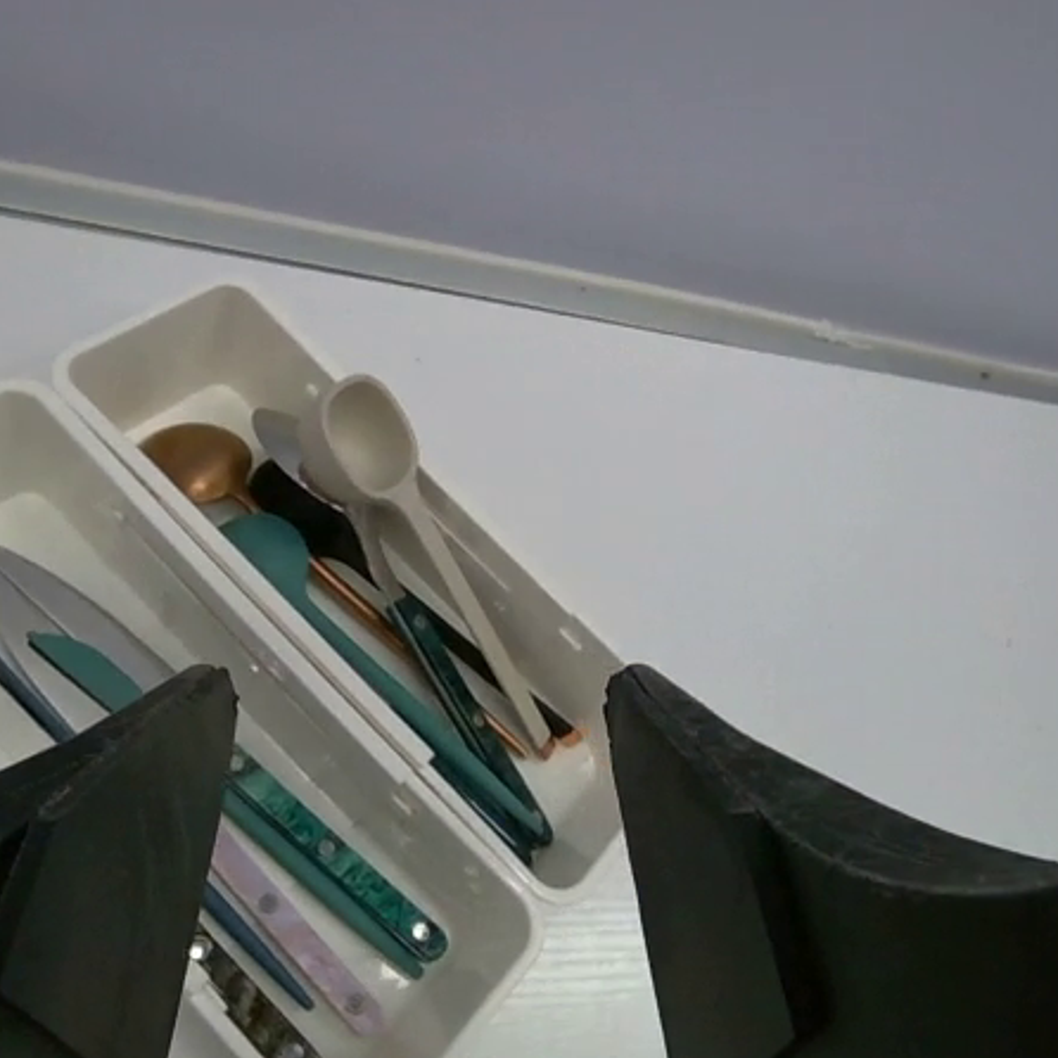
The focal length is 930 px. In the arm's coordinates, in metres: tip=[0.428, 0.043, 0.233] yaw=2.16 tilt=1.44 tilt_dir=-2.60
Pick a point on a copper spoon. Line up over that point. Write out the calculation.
Copper spoon: at (202, 456)
Spot straight below the gripper: (252, 920)
Offset right in the picture ≈ -0.041 m
Offset up in the picture ≈ 0.178 m
Picture right, in the arm's axes = (cos(yaw), sin(yaw)) = (cos(2.16), sin(2.16)) = (-0.556, 0.831)
Picture up, in the arm's axes = (-sin(yaw), cos(yaw)) = (-0.831, -0.556)
Move = offset right * picture right + offset up * picture up = -0.041 * (-0.556, 0.831) + 0.178 * (-0.831, -0.556) = (-0.125, -0.133) m
Target = tip + move = (0.428, 0.043) + (-0.125, -0.133) = (0.303, -0.090) m
Length of the move = sqrt((-0.125)^2 + (-0.133)^2) = 0.183 m
Lined up to begin with (within 0.02 m)? 0.183 >= 0.02, so no
